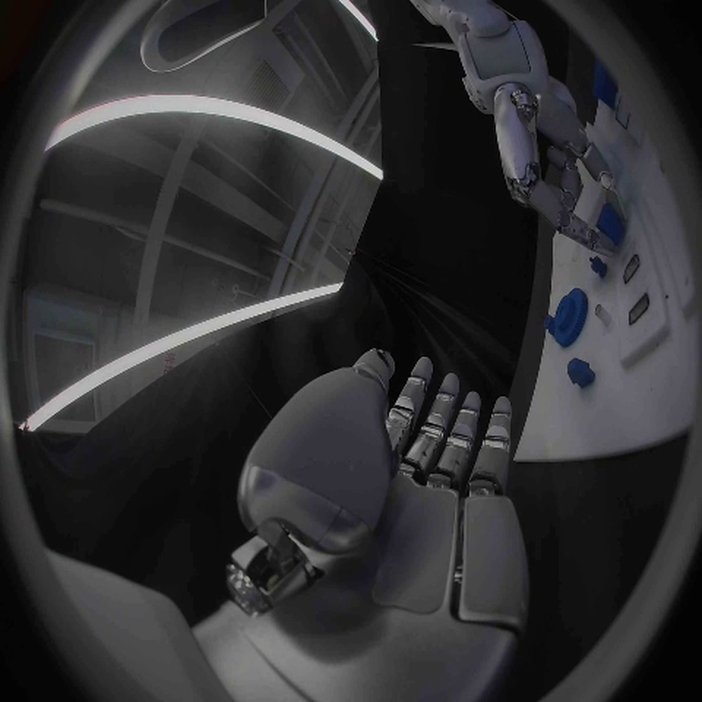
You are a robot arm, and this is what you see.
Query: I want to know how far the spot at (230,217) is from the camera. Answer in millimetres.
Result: It's about 1776 mm away.
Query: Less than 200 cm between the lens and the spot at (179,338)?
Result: Yes
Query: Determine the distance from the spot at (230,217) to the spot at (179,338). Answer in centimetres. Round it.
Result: It's about 133 cm.
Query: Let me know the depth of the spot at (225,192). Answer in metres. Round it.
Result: Close to 1.59 m.
